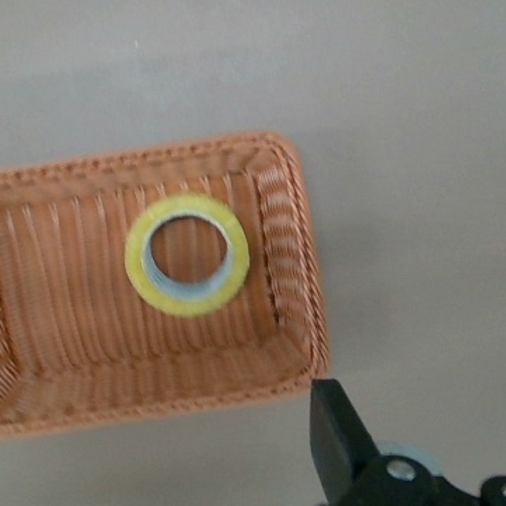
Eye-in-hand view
Before grasping the brown basket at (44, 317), should you move the gripper right?
no
What's the along-axis gap between the gripper tips and the brown basket? Tell me briefly.
363 mm.
